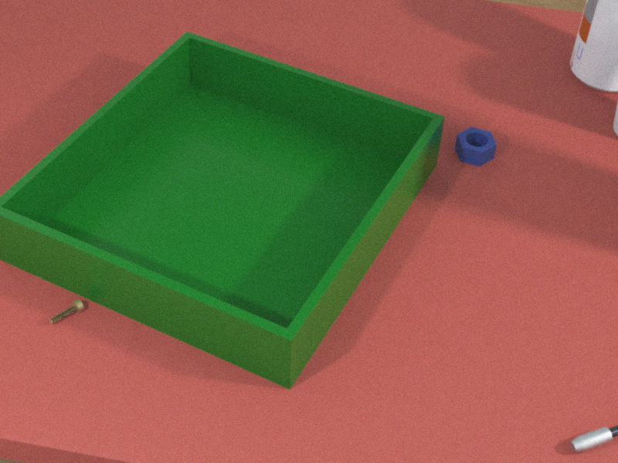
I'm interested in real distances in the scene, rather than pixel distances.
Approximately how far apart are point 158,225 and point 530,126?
367 mm

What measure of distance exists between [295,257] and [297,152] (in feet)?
0.431

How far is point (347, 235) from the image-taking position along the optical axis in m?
0.787

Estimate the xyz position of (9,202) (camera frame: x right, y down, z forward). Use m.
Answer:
(-0.230, -0.022, 0.730)

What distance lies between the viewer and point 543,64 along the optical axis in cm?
97.7

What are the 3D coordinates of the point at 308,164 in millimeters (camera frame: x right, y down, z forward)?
(0, -60, 849)

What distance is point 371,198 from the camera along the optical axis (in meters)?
0.820

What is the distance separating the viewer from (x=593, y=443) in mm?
644

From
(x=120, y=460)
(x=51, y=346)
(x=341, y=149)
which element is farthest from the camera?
(x=341, y=149)

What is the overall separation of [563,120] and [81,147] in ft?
1.481

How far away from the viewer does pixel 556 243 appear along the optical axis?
0.792 meters

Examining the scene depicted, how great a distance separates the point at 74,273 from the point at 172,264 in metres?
0.079

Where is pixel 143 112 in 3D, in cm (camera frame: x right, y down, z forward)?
(-15.1, -10.8, 86.3)

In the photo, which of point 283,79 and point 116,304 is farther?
point 283,79

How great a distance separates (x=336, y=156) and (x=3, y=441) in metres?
0.379

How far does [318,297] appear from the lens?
66.7 centimetres

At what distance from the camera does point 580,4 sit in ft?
8.833

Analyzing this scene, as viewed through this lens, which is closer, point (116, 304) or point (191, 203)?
point (116, 304)

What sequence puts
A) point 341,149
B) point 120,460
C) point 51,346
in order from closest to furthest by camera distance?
point 120,460, point 51,346, point 341,149

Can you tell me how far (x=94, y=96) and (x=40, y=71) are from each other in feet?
0.234

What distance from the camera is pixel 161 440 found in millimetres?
646

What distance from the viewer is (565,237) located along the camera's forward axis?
2.618 ft
